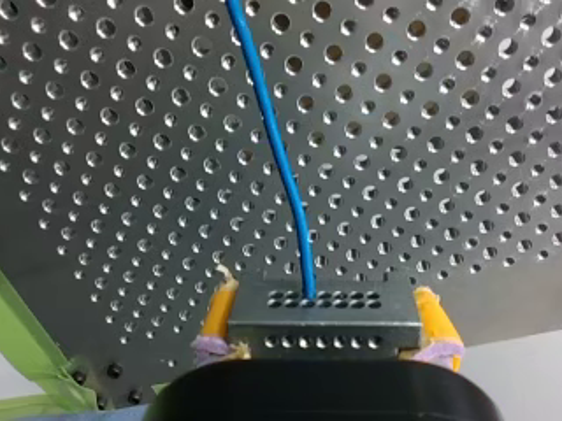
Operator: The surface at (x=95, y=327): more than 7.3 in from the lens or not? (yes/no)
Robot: Yes
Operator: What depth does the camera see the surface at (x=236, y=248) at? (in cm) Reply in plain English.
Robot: The distance from the camera to the surface at (x=236, y=248) is 32.4 cm.
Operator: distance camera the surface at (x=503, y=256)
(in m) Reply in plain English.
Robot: From the lens, the surface at (x=503, y=256) is about 0.314 m away.
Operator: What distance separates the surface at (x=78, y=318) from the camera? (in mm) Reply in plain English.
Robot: From the viewpoint of this photo, the surface at (x=78, y=318) is 366 mm away.
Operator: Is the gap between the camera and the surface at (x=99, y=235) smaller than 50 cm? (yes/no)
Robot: Yes
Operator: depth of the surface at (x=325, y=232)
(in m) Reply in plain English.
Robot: The range from the camera to the surface at (x=325, y=232) is 0.313 m.
